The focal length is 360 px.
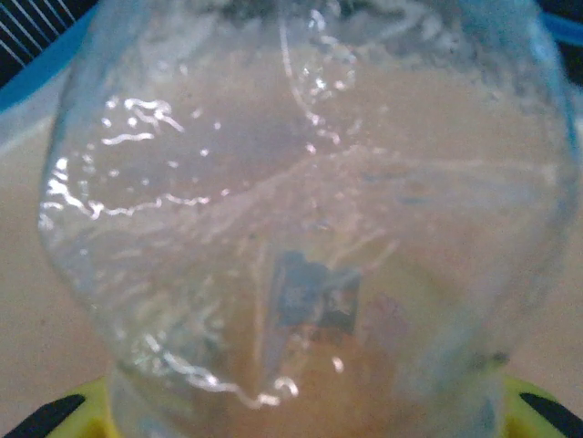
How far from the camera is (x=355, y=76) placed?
0.475 m

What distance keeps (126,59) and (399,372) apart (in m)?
0.590

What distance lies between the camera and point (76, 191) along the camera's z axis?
46.3 centimetres

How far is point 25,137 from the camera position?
1.624 ft

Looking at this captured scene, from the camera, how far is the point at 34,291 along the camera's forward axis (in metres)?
0.381

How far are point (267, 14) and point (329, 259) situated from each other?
370mm

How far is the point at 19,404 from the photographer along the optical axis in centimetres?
33.9

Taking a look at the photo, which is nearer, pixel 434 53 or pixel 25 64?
pixel 434 53

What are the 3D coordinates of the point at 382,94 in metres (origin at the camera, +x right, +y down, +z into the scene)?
(0.117, -0.168, 0.467)

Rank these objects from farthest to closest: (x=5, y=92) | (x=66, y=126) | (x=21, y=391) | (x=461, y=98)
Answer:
1. (x=5, y=92)
2. (x=66, y=126)
3. (x=461, y=98)
4. (x=21, y=391)

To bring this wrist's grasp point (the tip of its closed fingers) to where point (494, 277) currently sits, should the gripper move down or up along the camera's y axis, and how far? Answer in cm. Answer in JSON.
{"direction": "down", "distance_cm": 2.9}

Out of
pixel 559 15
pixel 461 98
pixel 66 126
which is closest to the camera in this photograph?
pixel 559 15

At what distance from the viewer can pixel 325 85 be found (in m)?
0.475

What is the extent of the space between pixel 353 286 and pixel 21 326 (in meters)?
0.346

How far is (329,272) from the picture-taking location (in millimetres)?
373

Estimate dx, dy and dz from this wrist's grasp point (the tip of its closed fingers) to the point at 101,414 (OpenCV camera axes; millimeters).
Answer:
(-33, -3, -36)

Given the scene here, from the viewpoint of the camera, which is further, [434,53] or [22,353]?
[434,53]

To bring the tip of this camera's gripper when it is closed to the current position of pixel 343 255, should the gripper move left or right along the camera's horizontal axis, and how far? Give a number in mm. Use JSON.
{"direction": "right", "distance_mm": 53}

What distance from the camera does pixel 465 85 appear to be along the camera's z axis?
0.468 m

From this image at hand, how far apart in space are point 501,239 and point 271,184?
27.8 centimetres

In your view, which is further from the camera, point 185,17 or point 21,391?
point 185,17

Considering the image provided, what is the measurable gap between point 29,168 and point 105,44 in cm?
22.3

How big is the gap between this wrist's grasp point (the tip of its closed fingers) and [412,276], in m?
0.316

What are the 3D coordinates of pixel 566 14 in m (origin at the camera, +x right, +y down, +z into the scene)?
(0.227, -0.173, 0.294)

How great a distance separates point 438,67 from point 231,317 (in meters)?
0.411

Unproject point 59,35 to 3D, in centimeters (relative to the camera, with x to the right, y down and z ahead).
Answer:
(-38.3, -30.7, 57.9)

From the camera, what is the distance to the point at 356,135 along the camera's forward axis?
0.450 m
